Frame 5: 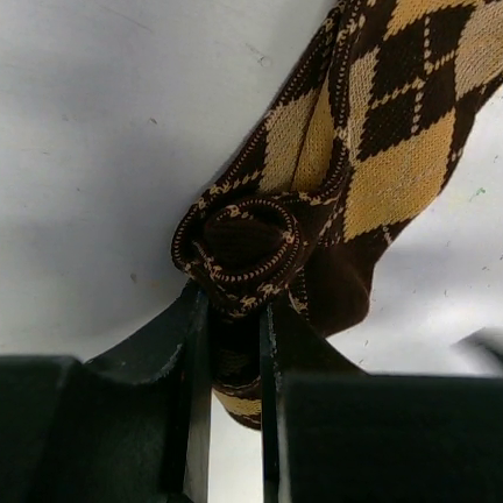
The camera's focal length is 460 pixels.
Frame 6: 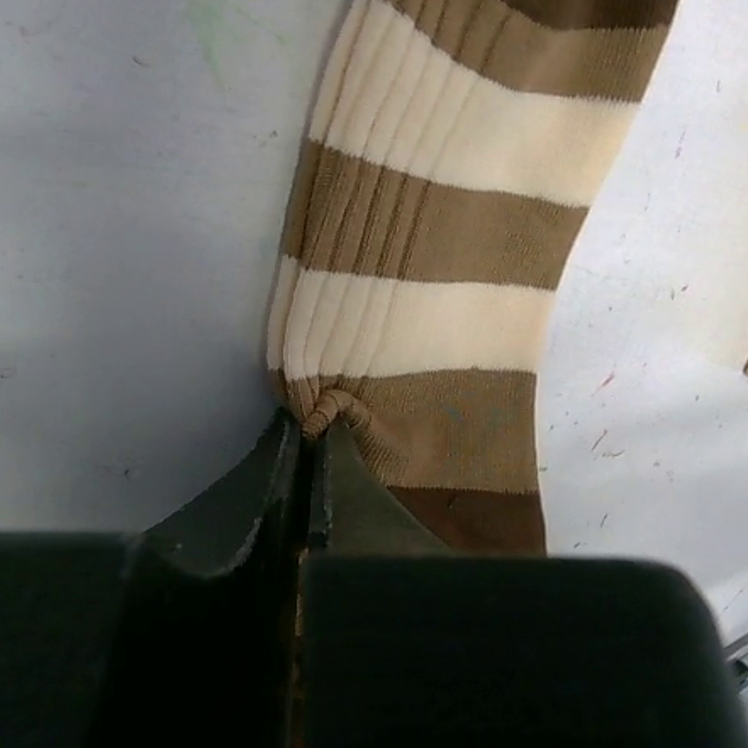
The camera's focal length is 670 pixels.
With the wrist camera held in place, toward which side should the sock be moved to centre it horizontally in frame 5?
left

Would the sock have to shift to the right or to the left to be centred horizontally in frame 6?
left

